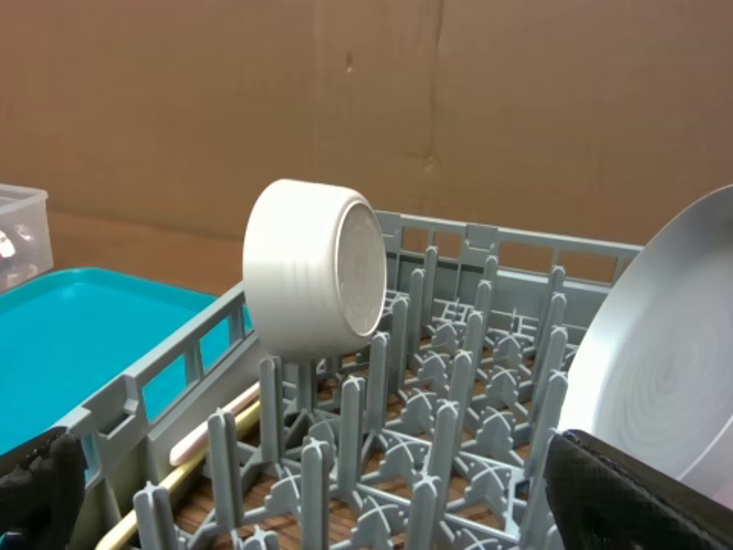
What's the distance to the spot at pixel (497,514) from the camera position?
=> About 11.6 inches.
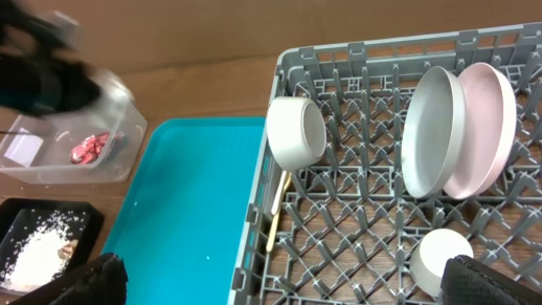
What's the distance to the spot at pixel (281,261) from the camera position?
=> About 21.4 inches.
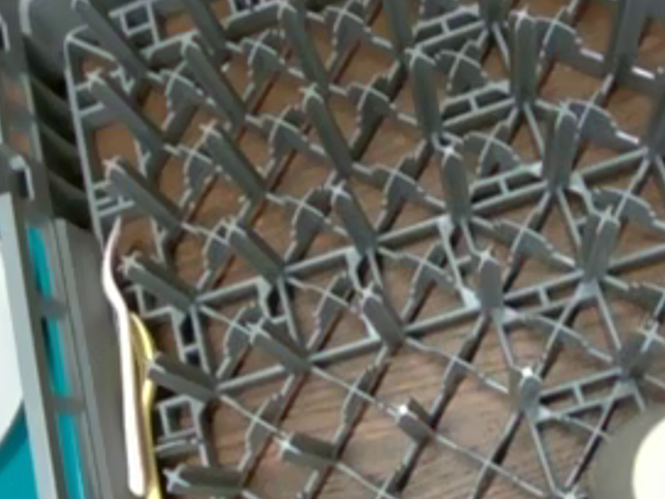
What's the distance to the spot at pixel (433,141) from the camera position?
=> About 17.7 inches.
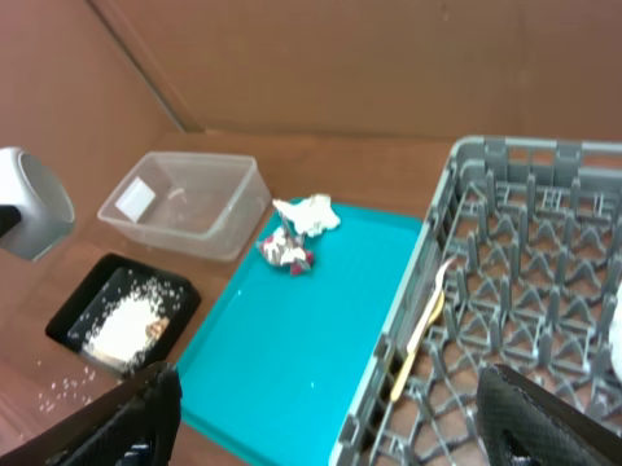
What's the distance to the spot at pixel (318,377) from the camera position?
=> About 22.7 inches.
